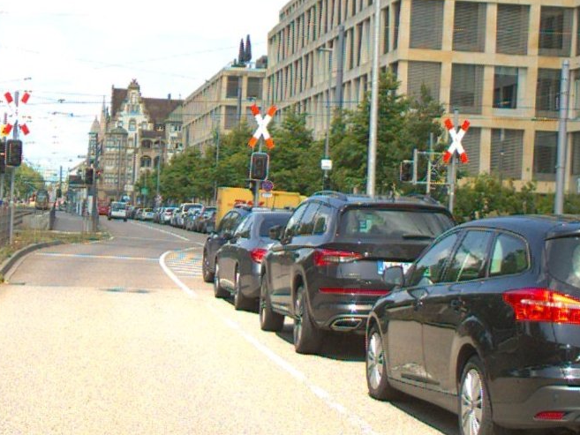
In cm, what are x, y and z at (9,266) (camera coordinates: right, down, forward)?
(-611, 102, 3063)

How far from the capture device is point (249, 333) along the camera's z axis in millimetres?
17144

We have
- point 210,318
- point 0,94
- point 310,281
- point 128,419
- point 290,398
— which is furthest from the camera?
point 0,94

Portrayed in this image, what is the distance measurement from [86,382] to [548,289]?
4449 millimetres

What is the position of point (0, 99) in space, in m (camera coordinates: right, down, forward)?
(-8.71, -3.41, 42.38)

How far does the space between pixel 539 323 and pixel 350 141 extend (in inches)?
2229

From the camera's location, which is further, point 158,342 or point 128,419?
point 158,342

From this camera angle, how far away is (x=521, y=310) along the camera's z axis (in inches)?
339

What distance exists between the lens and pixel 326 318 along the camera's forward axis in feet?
48.7

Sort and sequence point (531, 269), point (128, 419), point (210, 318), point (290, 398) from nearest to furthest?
point (531, 269)
point (128, 419)
point (290, 398)
point (210, 318)

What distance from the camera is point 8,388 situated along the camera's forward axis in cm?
1099

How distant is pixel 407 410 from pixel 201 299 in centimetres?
1229

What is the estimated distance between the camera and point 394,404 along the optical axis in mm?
11168

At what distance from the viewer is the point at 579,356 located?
8.41 m

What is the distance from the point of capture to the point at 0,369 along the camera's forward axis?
12.4m

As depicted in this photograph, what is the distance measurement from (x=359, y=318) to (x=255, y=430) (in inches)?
197

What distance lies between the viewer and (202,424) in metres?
9.72

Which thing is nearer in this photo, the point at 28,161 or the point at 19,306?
the point at 19,306

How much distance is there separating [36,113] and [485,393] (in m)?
34.9

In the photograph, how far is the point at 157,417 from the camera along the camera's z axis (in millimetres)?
9978

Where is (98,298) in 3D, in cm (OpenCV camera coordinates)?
(-303, 123, 2246)

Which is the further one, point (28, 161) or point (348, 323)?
point (28, 161)

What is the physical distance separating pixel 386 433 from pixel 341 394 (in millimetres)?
2160
